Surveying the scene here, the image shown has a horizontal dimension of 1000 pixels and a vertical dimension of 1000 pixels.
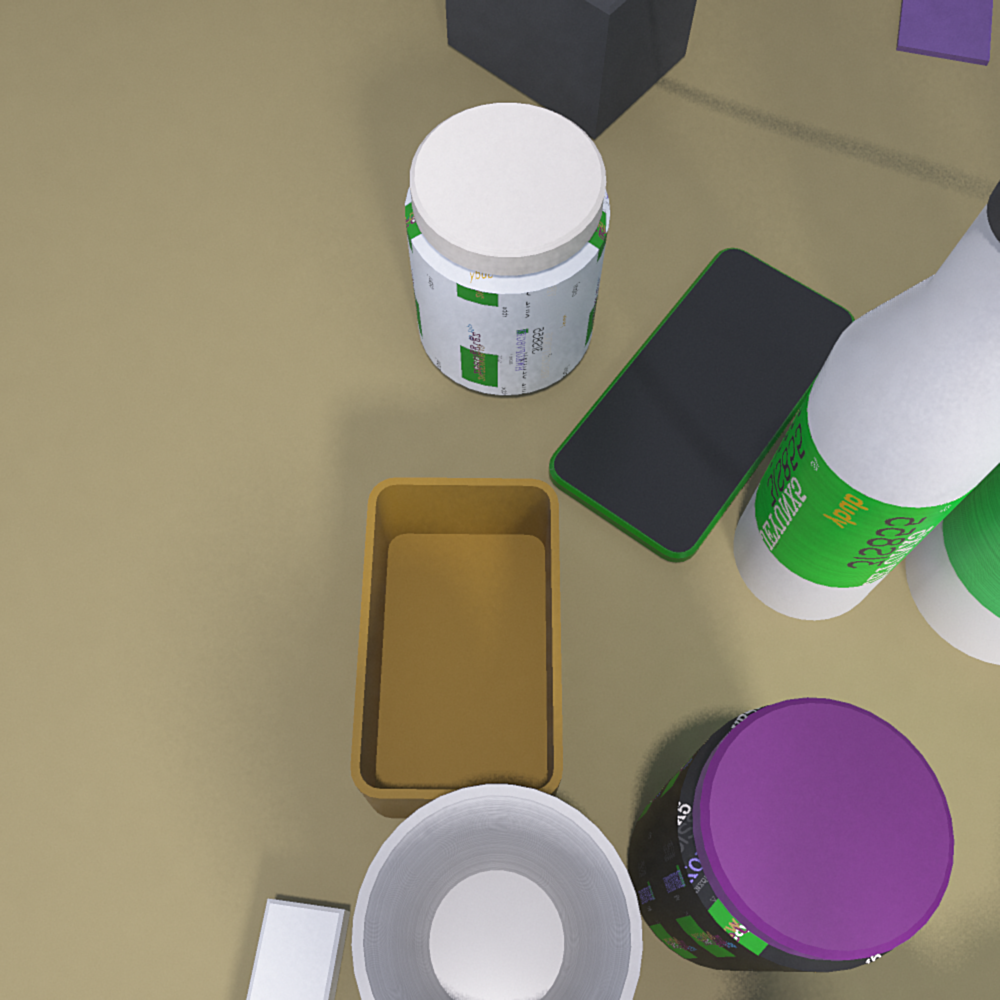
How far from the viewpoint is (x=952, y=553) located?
1.287 ft

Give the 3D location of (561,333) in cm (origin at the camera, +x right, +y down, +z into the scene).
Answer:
(2.5, -6.9, 43.1)

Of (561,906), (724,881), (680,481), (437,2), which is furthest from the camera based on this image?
(437,2)

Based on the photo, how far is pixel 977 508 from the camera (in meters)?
0.371

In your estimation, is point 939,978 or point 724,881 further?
point 939,978

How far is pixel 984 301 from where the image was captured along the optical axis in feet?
0.838

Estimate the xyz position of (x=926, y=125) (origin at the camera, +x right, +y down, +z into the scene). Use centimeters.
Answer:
(22.0, -19.3, 53.6)

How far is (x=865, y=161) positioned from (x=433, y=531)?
29.6cm

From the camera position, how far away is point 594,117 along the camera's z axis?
0.517 meters

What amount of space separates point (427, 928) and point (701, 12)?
0.483 m

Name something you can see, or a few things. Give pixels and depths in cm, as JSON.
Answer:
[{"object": "phone", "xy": [700, 404], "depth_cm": 45.9}, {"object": "jar", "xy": [506, 245], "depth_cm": 37.8}]

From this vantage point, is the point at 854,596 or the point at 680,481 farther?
the point at 680,481

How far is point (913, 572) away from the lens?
0.428m

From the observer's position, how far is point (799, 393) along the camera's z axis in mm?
462

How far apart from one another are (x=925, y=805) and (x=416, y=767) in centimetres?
19.8

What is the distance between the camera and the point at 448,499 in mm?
407

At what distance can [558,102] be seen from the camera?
52.8 centimetres

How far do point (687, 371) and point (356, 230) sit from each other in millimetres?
176
